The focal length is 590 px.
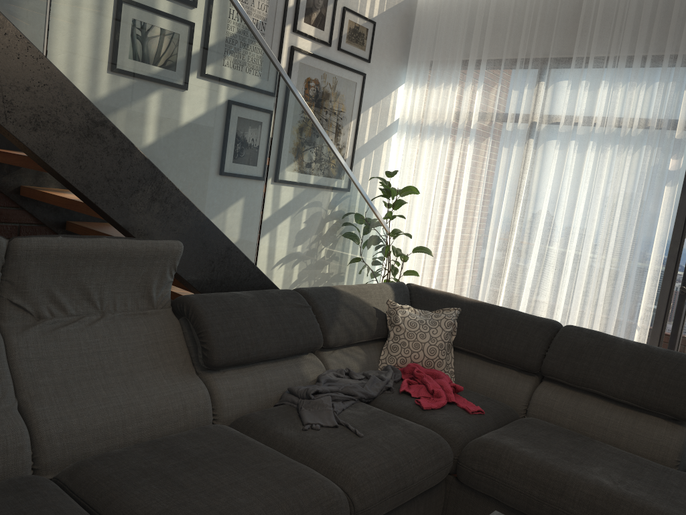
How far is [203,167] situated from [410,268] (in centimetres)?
300

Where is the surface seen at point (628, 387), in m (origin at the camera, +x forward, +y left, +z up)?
(2.57, -1.24, -0.56)

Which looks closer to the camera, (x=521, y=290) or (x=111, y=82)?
(x=111, y=82)

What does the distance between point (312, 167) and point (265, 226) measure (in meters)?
0.41

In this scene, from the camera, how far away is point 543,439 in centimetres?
235

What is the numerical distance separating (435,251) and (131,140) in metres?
3.39

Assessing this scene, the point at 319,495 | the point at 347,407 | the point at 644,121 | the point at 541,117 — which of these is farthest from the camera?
the point at 541,117

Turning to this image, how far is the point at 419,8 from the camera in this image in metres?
5.17

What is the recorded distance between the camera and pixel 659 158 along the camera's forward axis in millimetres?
3967

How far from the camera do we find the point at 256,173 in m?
2.77

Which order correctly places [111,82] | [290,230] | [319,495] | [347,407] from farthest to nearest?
1. [290,230]
2. [347,407]
3. [111,82]
4. [319,495]

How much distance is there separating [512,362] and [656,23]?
2683 mm

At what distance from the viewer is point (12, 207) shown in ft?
10.2

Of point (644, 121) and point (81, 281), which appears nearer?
point (81, 281)

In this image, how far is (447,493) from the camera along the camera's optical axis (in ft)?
7.63

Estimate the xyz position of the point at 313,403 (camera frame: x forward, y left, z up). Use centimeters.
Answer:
(227, 11, -56)

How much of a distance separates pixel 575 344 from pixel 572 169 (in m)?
1.95

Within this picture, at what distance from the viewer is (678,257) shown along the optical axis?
13.6 feet

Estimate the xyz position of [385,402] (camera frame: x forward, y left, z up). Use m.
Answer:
(2.56, -0.18, -0.62)

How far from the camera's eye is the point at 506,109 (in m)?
4.79

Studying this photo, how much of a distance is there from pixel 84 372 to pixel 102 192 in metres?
0.66

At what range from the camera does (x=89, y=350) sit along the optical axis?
2011 mm

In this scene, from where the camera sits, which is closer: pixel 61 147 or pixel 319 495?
pixel 319 495
